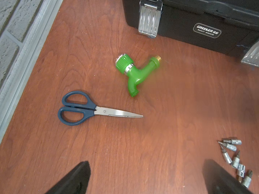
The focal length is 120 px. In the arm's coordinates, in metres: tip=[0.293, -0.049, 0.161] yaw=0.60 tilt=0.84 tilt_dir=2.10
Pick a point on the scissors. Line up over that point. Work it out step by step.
Scissors: at (89, 111)
Going straight down, the gripper lands at: (142, 154)
Offset right in the picture ≈ -0.107 m
Offset up in the picture ≈ 0.076 m
Picture right, in the arm's axes = (cos(yaw), sin(yaw)) = (cos(0.60), sin(0.60)) = (0.825, 0.565)
Picture up, in the arm's axes = (-sin(yaw), cos(yaw)) = (-0.565, 0.825)
Move = offset right × picture right + offset up × picture up = -0.107 × (0.825, 0.565) + 0.076 × (-0.565, 0.825) = (-0.131, 0.002) m
Goal = tip + move = (0.293, -0.049) + (-0.131, 0.002) = (0.162, -0.047) m
Length of the move = √((-0.131)² + 0.002²) = 0.131 m
Lined up before moving (within 0.02 m)? 0.131 ≥ 0.02, so no
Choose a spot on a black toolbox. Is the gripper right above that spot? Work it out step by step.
Black toolbox: at (212, 12)
Going straight down, the gripper lands at: (142, 154)
Offset right in the picture ≈ 0.126 m
Offset up in the picture ≈ 0.231 m
Picture right, in the arm's axes = (cos(yaw), sin(yaw)) = (cos(0.60), sin(0.60)) = (0.825, 0.565)
Picture up, in the arm's axes = (-sin(yaw), cos(yaw)) = (-0.565, 0.825)
Move = offset right × picture right + offset up × picture up = 0.126 × (0.825, 0.565) + 0.231 × (-0.565, 0.825) = (-0.027, 0.262) m
Goal = tip + move = (0.293, -0.049) + (-0.027, 0.262) = (0.266, 0.213) m
Length of the move = √((-0.027)² + 0.262²) = 0.263 m
Lined up (within 0.02 m)? 0.263 ≥ 0.02, so no
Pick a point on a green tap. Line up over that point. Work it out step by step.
Green tap: at (136, 72)
Going straight down, the gripper lands at: (142, 154)
Offset right in the picture ≈ -0.016 m
Offset up in the picture ≈ 0.152 m
Picture right, in the arm's axes = (cos(yaw), sin(yaw)) = (cos(0.60), sin(0.60)) = (0.825, 0.565)
Picture up, in the arm's axes = (-sin(yaw), cos(yaw)) = (-0.565, 0.825)
Move = offset right × picture right + offset up × picture up = -0.016 × (0.825, 0.565) + 0.152 × (-0.565, 0.825) = (-0.099, 0.116) m
Goal = tip + move = (0.293, -0.049) + (-0.099, 0.116) = (0.194, 0.067) m
Length of the move = √((-0.099)² + 0.116²) = 0.153 m
Lined up before moving (within 0.02 m)? 0.153 ≥ 0.02, so no
